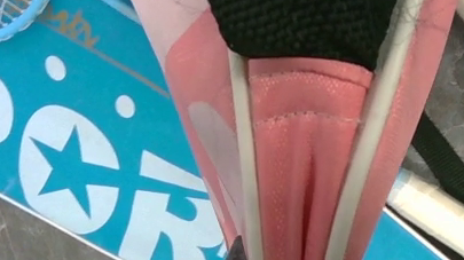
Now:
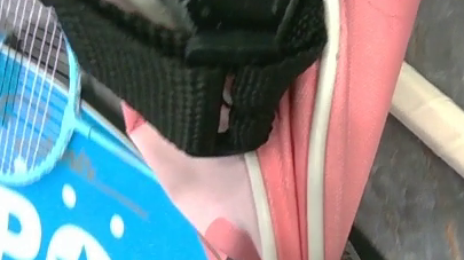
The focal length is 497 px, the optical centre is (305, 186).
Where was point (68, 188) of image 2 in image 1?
[53, 57]
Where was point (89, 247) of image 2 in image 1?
[83, 130]
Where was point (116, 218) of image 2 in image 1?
[123, 96]
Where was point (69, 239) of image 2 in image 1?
[54, 120]
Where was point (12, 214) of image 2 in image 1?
out of view
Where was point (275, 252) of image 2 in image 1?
moved
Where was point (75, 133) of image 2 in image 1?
out of view
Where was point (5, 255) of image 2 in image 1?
out of view
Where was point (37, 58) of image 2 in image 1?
out of view
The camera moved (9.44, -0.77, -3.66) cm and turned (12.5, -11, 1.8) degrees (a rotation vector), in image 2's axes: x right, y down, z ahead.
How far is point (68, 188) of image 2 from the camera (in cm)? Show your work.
Same point in image 1: (53, 57)
Lens distortion: small
Without the rotation = (53, 57) rotated by (-12.5, 11, -1.8) degrees = (167, 179)
Parallax in x = 167 - 68 = 99 px
Pixels from centre = 167 - 305 = -138 px
Depth = (focal length · move right - pixels from centre · move ahead) / parallax = (497 · 9.44 - (-138) · (-3.66)) / 99 = (4691.68 - 505.08) / 99 = 4186.6 / 99 = 42.3 cm
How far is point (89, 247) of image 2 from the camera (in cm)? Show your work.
Same point in image 1: (83, 130)
Lens distortion: small
Without the rotation = (83, 130) rotated by (-12.5, 11, -1.8) degrees = (190, 244)
Parallax in x = 190 - 89 = 101 px
Pixels from centre = 190 - 305 = -115 px
Depth = (focal length · move right - pixels from centre · move ahead) / parallax = (497 · 9.44 - (-115) · (-3.66)) / 101 = (4691.68 - 420.9) / 101 = 4270.78 / 101 = 42.3 cm
